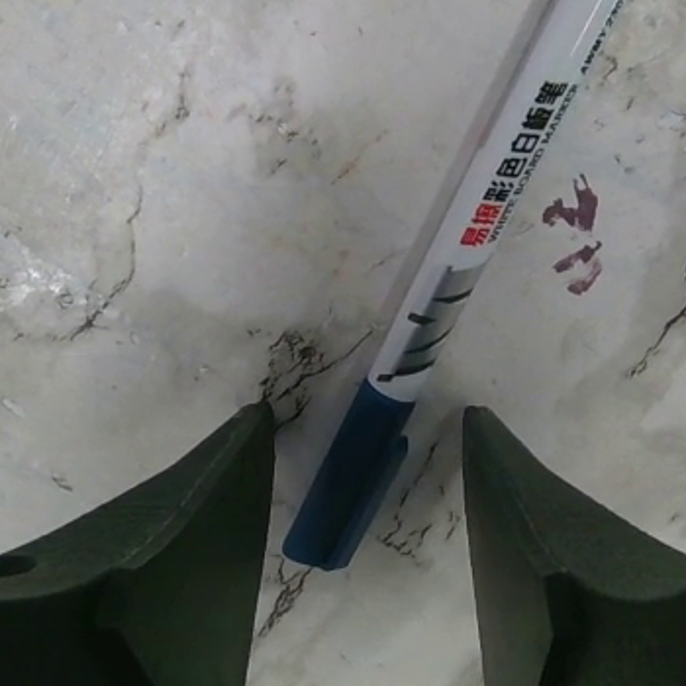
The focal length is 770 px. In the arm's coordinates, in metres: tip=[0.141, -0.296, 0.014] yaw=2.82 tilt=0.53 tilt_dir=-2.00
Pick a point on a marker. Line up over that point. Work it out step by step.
Marker: pixel (363, 461)
Going straight down, the gripper lands at: (367, 422)
Error right in the picture: about -0.001 m
Error up in the picture: about -0.008 m
Picture right, in the arm's axes = (cos(yaw), sin(yaw)) = (cos(2.82), sin(2.82)) = (-0.949, 0.316)
Picture up, in the arm's axes = (-sin(yaw), cos(yaw)) = (-0.316, -0.949)
Move = error right * picture right + error up * picture up = -0.001 * (-0.949, 0.316) + (-0.008) * (-0.316, -0.949) = (0.003, 0.007) m
New position = tip + move = (0.141, -0.296) + (0.003, 0.007) = (0.144, -0.289) m
Length of the move = sqrt(0.003^2 + 0.007^2) = 0.008 m
Lined up before the move (within 0.02 m)? 0.008 < 0.02, so yes
